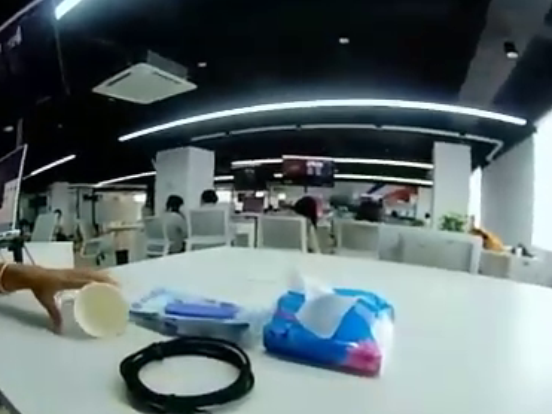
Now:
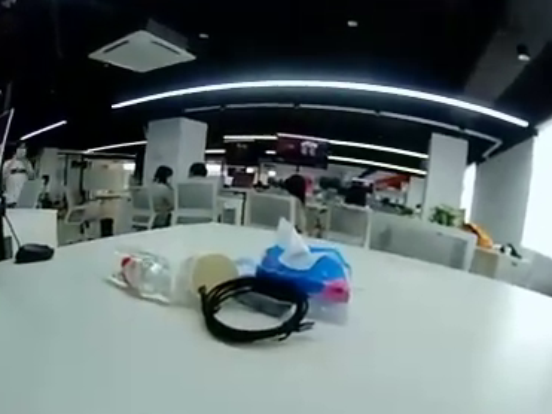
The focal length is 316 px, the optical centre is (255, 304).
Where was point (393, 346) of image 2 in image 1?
[394, 342]
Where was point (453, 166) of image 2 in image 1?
[458, 172]
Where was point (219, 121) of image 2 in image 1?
[225, 148]
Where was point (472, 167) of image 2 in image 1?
[477, 172]
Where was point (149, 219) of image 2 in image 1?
[164, 248]
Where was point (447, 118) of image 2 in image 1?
[447, 125]
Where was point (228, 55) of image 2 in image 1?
[228, 82]
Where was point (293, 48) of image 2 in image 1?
[290, 70]
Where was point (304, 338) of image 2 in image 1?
hidden
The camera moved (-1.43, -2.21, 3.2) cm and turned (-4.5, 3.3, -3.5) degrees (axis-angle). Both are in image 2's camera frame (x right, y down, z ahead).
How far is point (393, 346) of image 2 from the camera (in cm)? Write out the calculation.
Same point in image 1: (394, 342)
Lens distortion: too large to triangulate
Depth ≈ 36.8 cm
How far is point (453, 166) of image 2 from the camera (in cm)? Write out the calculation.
Same point in image 1: (458, 172)
Lens distortion: too large to triangulate
Depth ≈ 431.9 cm
